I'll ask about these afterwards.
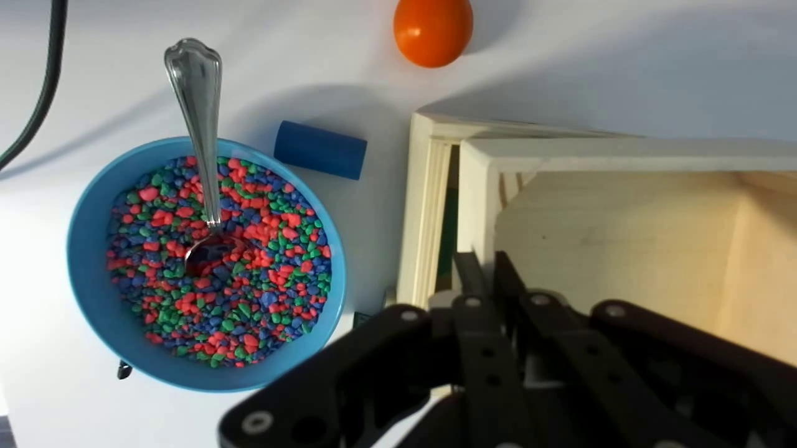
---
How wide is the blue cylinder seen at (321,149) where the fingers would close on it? 29 mm.
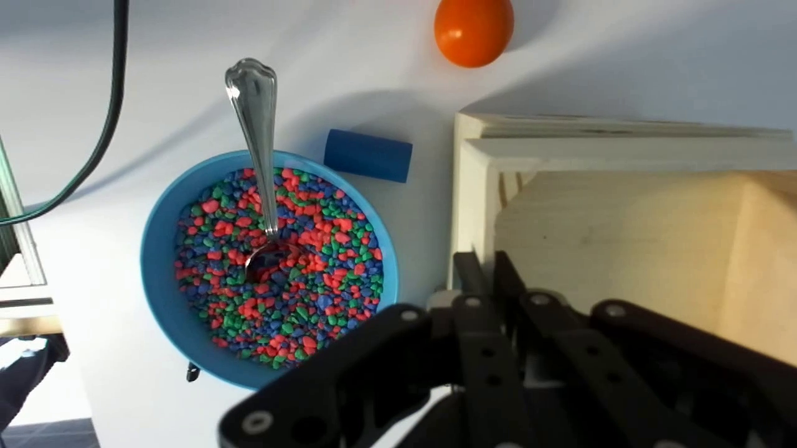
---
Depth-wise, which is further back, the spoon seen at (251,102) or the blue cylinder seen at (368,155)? The blue cylinder.
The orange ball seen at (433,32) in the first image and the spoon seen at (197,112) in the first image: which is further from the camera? The orange ball.
